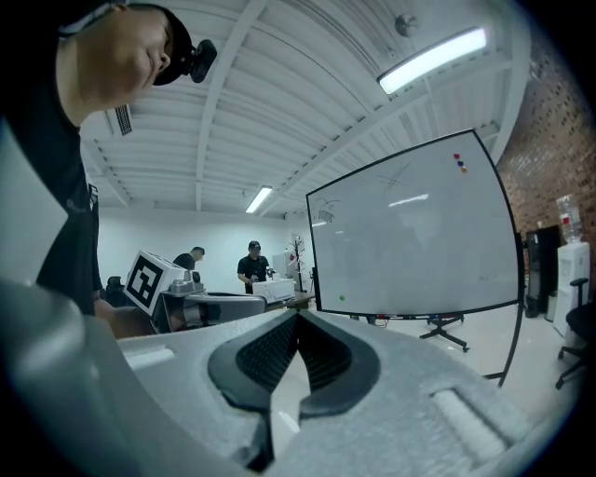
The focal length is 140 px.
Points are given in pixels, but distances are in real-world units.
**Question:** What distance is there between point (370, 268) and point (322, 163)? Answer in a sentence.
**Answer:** A string stretched from point (370, 268) to point (322, 163) would measure 2.01 metres.

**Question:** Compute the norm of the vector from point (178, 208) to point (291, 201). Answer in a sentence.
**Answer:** The actual distance between point (178, 208) and point (291, 201) is close to 2.97 metres.

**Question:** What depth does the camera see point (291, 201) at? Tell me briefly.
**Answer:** The distance from the camera to point (291, 201) is 3.75 metres.

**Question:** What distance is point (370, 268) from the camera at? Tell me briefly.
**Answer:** The image puts point (370, 268) at a depth of 0.74 metres.

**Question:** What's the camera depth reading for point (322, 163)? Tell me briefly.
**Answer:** By my estimate, point (322, 163) is 2.15 metres from the camera.

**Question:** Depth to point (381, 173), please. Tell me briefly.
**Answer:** In camera coordinates, point (381, 173) has a depth of 0.70 metres.

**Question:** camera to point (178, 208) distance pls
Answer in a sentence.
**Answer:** In this image, the depth of point (178, 208) is roughly 2.84 metres.

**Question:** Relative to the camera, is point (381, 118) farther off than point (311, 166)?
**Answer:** No

